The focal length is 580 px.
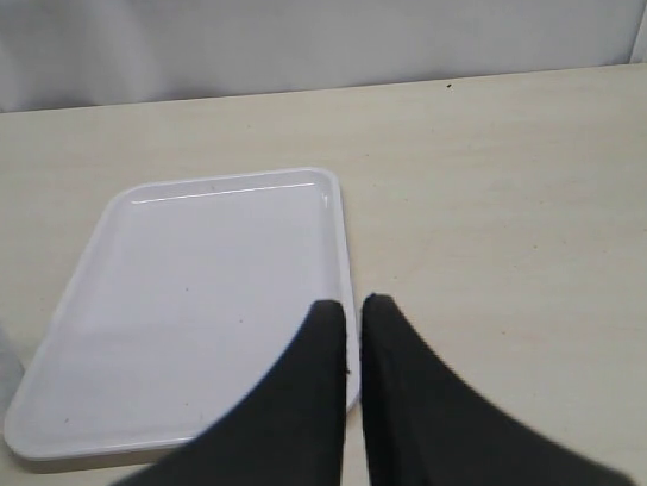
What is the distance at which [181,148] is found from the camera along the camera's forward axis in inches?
23.26

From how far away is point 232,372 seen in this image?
35.8 centimetres

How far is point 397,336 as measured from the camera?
97 mm

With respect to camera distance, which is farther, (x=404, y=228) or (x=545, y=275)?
(x=404, y=228)

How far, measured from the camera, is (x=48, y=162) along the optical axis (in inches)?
23.53

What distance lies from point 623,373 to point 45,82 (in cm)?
66.3

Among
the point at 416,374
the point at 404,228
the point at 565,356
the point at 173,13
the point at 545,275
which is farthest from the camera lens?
the point at 173,13

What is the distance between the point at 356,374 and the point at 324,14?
16.58 inches

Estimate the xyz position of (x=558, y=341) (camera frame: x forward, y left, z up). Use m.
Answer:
(0.350, -0.138, -0.057)

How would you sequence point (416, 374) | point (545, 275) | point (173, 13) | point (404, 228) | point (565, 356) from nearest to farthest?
point (416, 374) → point (565, 356) → point (545, 275) → point (404, 228) → point (173, 13)

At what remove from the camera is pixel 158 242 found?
0.468 meters

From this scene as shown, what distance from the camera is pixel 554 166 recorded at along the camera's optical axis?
49.4 cm

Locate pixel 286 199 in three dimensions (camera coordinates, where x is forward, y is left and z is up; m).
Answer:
(0.497, 0.032, 0.037)

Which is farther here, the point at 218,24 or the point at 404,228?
the point at 218,24

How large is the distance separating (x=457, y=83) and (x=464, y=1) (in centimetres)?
8.7

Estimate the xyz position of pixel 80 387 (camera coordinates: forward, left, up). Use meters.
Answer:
(0.361, 0.145, -0.086)

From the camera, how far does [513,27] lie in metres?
0.615

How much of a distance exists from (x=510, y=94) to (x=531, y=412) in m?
0.392

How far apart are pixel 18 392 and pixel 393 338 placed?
1.077ft

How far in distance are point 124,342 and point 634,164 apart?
41.8 cm

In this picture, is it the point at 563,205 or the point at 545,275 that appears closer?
the point at 545,275

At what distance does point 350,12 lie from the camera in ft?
2.009

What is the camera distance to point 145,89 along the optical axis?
0.688 metres
